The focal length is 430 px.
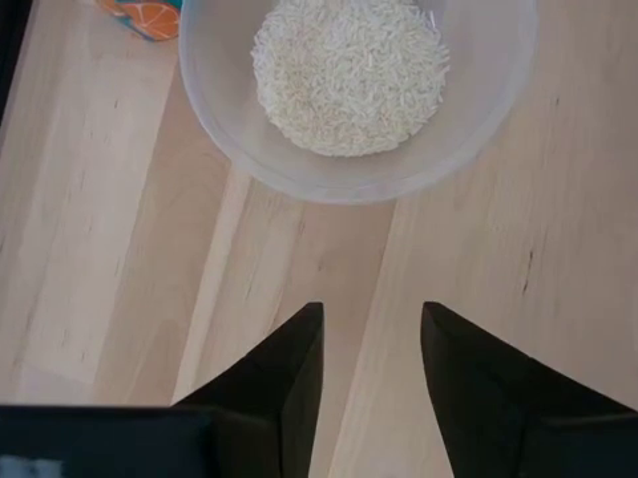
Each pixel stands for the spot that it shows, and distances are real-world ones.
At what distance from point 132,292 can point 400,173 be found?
0.534 ft

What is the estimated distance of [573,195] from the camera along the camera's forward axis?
21.7 centimetres

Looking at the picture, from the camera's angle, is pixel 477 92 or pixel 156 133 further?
pixel 156 133

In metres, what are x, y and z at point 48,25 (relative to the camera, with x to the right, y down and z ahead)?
(-0.162, -0.128, 0.262)

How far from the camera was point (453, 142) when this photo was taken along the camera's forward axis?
0.199 metres

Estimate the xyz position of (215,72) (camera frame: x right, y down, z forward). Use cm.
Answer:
(-5.2, -8.4, 21.9)

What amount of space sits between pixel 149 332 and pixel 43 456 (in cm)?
22.1

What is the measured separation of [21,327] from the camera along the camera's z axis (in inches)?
9.98

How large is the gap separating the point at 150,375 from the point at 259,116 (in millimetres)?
155

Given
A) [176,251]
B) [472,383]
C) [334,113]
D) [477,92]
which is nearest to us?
[472,383]

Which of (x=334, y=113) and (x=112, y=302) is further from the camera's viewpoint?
(x=112, y=302)

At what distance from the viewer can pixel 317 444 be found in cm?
22.8

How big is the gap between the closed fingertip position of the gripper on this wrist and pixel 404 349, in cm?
12.6

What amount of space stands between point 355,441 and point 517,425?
185 mm

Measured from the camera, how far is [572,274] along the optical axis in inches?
8.47

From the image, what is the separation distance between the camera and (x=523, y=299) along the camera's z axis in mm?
218

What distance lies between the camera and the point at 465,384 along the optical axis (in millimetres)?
76

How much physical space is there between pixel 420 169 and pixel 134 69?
0.577ft

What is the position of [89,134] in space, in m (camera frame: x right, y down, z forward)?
(-0.134, -0.061, 0.255)

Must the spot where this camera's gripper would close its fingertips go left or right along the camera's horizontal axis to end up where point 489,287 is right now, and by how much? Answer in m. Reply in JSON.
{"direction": "right", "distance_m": 0.075}

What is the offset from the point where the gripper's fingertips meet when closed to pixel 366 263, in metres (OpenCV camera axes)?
(0.012, -0.007, 0.120)

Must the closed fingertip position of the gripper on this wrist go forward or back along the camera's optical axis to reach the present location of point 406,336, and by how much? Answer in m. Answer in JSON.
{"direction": "forward", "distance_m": 0.116}

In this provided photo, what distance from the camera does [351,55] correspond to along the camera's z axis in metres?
0.223

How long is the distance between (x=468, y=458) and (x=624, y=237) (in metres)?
0.192

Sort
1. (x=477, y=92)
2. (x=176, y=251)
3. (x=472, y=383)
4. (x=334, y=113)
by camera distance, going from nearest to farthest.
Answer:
1. (x=472, y=383)
2. (x=477, y=92)
3. (x=334, y=113)
4. (x=176, y=251)

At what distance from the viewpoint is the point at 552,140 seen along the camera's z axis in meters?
0.220
